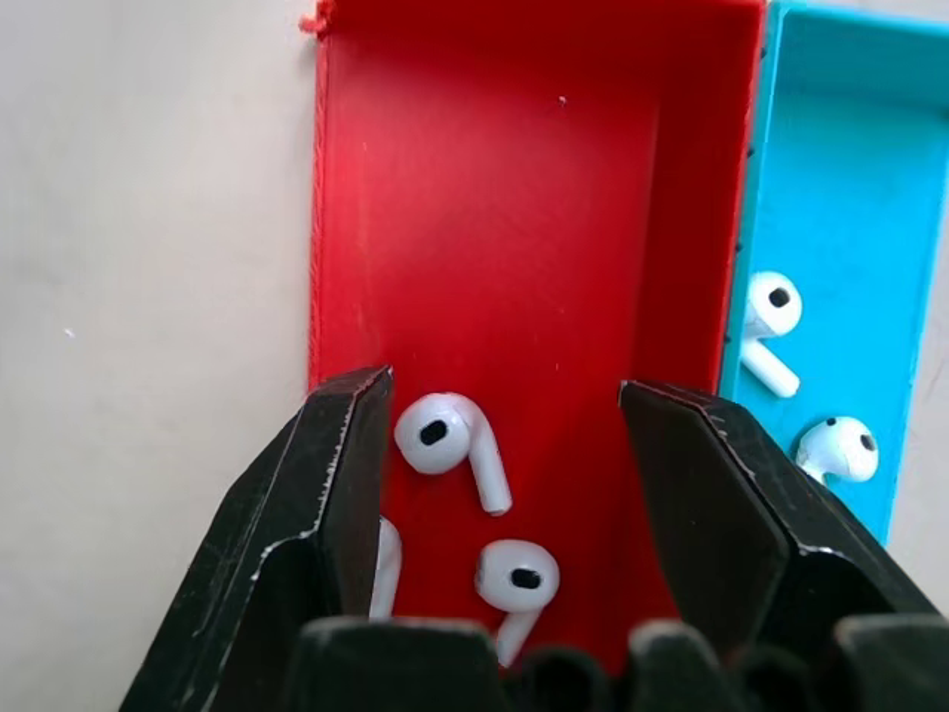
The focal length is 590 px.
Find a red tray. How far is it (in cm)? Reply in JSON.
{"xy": [531, 159], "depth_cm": 12.3}
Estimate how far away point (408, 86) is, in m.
0.117
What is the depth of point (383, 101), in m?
0.117
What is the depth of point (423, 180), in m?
0.120
